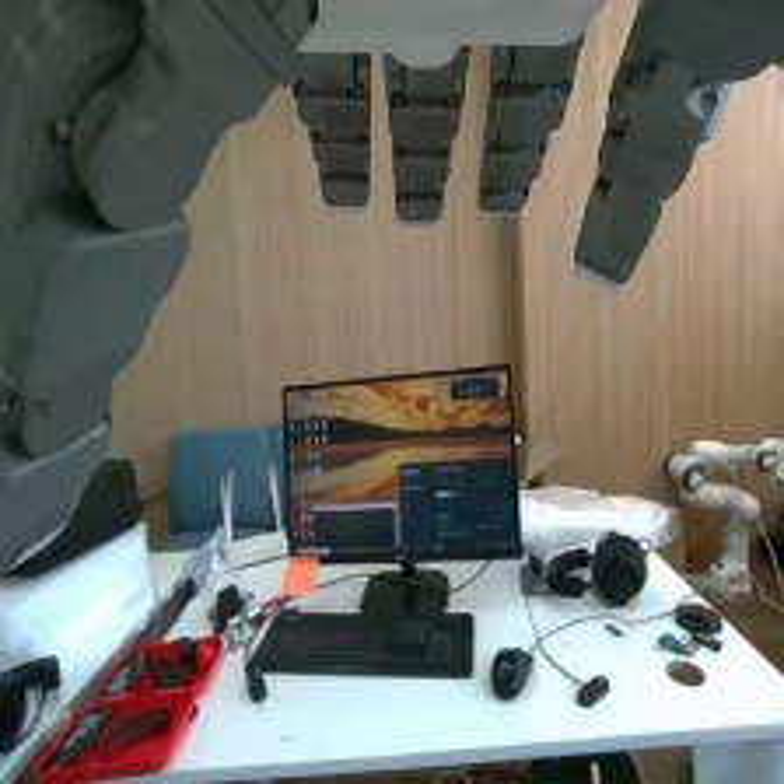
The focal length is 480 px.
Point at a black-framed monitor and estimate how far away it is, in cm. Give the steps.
Pixel: (400, 470)
Edge pixels: (289, 486), (517, 475)
Size in the image = sqrt((517 - 289)^2 + (486 - 475)^2) = 228 px
Real size ≈ 53.2 cm
Distance = focal length * real size / size in the image = 480 * 53.2 / 228 = 112.0 cm
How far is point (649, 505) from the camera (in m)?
1.203
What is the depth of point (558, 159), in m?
2.506
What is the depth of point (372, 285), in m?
2.867
